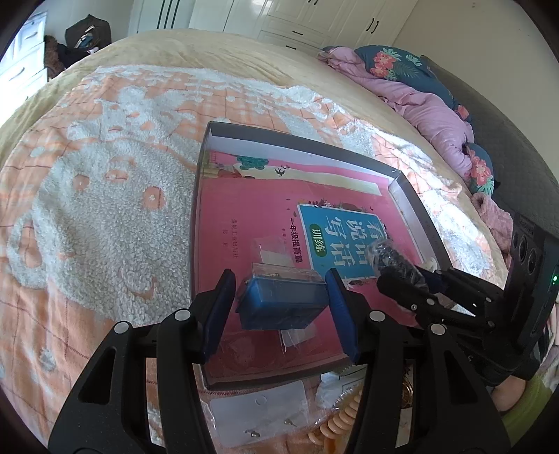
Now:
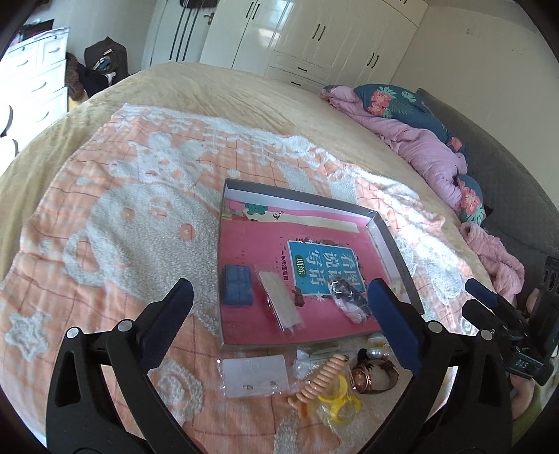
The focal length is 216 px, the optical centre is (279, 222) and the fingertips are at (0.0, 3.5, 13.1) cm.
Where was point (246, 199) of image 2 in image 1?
[238, 150]
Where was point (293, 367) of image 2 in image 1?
[317, 396]
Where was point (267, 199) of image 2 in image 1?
[266, 149]
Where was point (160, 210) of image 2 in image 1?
[120, 171]
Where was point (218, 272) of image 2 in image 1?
[195, 254]
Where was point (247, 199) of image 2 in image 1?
[240, 150]
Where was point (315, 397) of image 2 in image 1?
[344, 432]
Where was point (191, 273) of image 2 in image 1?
[158, 260]
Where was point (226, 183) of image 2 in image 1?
[209, 129]
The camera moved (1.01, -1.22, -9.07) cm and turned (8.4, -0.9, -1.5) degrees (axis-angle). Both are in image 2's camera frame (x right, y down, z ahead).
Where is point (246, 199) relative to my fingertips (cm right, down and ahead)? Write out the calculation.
Same point in image 1: (238, 150)
Lens distortion: too large to triangulate
Depth ≈ 33.4 cm
Right of the camera = (x - centre x) * depth / focal length = (246 - 279) * 33.4 / 216 = -5.1 cm
Down from the camera = (y - centre y) * depth / focal length = (199 - 222) * 33.4 / 216 = -3.6 cm
Offset = (right, down, depth) - fingertips = (-5.1, -3.6, 33.4) - (0.0, 3.5, 13.1) = (-5.1, -7.1, 20.3) cm
Between the fingers? no
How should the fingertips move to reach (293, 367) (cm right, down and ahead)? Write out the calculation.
Same point in image 1: (317, 396)
Lens distortion: too large to triangulate
Depth ≈ 19.2 cm
Right of the camera ≈ 1.6 cm
Down from the camera ≈ 15.5 cm
Offset = (right, down, depth) - fingertips = (1.6, 15.5, 19.2) - (0.0, 3.5, 13.1) = (1.6, 12.0, 6.1) cm
Between the fingers? no
